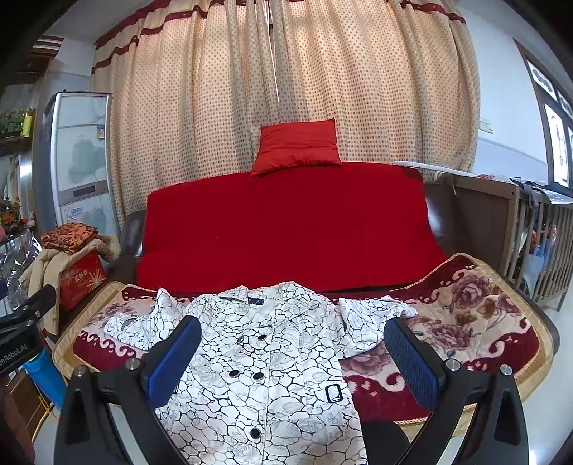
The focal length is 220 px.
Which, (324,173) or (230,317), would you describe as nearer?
(230,317)

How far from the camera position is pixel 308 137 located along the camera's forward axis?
37.65 inches

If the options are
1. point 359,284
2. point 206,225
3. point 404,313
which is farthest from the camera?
point 206,225

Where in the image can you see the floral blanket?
(476, 322)

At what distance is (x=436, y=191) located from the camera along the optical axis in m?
0.84

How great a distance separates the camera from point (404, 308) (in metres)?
0.49

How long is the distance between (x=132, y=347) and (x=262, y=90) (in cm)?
128.9

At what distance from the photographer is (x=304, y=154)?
896 mm

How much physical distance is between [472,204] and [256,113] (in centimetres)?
114.9

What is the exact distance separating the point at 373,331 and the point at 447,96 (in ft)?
4.55

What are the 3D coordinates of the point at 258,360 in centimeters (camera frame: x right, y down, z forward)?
(-6.5, 22.4, 41.0)

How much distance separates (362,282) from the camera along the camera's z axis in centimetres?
72.2

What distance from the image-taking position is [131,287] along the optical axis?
815 millimetres

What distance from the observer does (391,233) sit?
0.79 metres

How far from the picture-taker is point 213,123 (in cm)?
100.9

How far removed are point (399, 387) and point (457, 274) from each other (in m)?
0.45

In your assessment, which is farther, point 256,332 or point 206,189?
point 206,189

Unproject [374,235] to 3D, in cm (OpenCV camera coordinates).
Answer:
(31.5, -5.6, 78.3)
